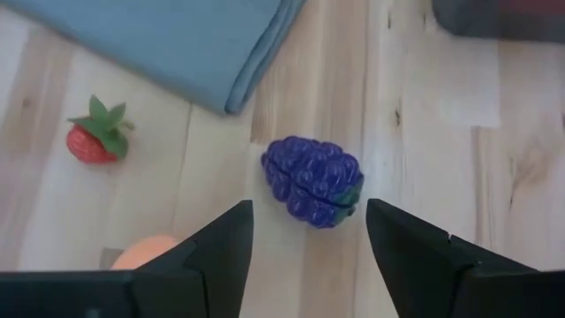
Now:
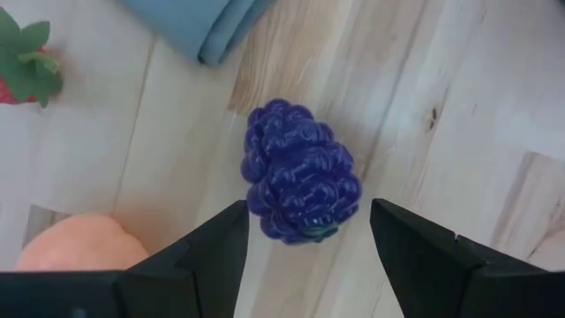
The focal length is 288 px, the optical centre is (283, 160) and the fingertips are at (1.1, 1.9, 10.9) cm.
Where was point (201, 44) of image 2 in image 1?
[227, 98]
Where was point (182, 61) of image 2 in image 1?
[212, 116]
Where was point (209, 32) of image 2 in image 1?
[232, 88]
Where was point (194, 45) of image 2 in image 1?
[222, 100]
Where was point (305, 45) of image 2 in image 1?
[296, 88]
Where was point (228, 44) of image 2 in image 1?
[244, 97]
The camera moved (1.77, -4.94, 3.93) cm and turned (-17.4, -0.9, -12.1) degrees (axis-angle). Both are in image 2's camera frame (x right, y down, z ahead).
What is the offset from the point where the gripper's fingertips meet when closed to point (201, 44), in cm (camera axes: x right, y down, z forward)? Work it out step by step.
Same point in image 1: (227, 98)
Lens distortion: small
With the camera's turn undone = (227, 98) rotated by (17.4, 0.9, 12.1) degrees = (251, -14)
Parallax in y = -14 − 44 = -58 px
Pixels from centre = -14 − 160 = -174 px
Depth = (focal length × move down − pixels from centre × move ahead) ÷ parallax = (288 × (-4.94) − (-174) × 3.93) ÷ (-58) = (-1422.72 − (-683.82)) ÷ (-58) = -738.9 ÷ (-58) = 12.7 cm
Right of the camera = (x − centre x) × depth ÷ focal length = (201 − 283) × 12.7 ÷ 288 = -3.6 cm
Down from the camera = (y − centre y) × depth ÷ focal length = (44 − 160) × 12.7 ÷ 288 = -5.1 cm
Offset = (right, down, depth) − fingertips = (-3.6, -5.1, 12.7) − (1.1, 1.9, 10.9) = (-4.7, -7.0, 1.8) cm
Would the fingertips close on that exact spot? no
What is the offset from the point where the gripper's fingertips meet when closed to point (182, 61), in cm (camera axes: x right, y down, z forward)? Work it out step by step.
Same point in image 1: (212, 116)
Lens distortion: small
With the camera's turn undone = (212, 116) rotated by (17.4, 0.9, 12.1) degrees = (231, 4)
Parallax in y = 4 − 61 = -57 px
Pixels from centre = 4 − 160 = -156 px
Depth = (focal length × move down − pixels from centre × move ahead) ÷ parallax = (288 × (-4.94) − (-156) × 3.93) ÷ (-57) = (-1422.72 − (-613.08)) ÷ (-57) = -809.64 ÷ (-57) = 14.2 cm
Right of the camera = (x − centre x) × depth ÷ focal length = (182 − 283) × 14.2 ÷ 288 = -5.0 cm
Down from the camera = (y − centre y) × depth ÷ focal length = (61 − 160) × 14.2 ÷ 288 = -4.9 cm
Offset = (right, down, depth) − fingertips = (-5.0, -4.9, 14.2) − (1.1, 1.9, 10.9) = (-6.1, -6.8, 3.3) cm
Would the fingertips close on that exact spot? no
